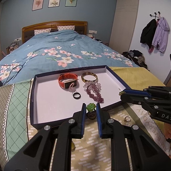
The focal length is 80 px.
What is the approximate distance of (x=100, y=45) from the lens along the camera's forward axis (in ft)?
3.60

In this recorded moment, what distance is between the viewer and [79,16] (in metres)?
1.58

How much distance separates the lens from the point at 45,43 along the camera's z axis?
864 millimetres

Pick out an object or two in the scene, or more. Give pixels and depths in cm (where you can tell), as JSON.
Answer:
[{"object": "orange watch", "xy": [67, 81]}, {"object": "purple bead bracelet", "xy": [95, 93]}, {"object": "green rose", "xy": [90, 106], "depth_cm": 12.3}, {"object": "pink ring", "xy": [72, 89]}, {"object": "gold ring", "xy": [127, 119]}, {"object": "black ring", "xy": [76, 95]}]

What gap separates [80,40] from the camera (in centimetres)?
128.1

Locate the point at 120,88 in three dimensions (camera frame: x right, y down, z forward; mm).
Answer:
(130, 12, 279)

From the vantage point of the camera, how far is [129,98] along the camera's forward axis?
0.13 metres

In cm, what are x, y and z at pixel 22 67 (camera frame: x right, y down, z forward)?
(-46.6, -13.1, 45.4)

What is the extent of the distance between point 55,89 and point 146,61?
1.80m

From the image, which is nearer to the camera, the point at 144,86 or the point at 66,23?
the point at 144,86

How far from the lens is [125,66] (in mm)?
635

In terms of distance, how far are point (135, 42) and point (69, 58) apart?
68.83 inches

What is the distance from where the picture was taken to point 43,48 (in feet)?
2.25

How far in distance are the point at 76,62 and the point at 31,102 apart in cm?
43.4

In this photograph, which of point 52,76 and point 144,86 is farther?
point 144,86

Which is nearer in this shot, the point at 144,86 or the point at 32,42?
the point at 144,86

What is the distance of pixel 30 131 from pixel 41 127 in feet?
0.13

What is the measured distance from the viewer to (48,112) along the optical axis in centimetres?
18.3
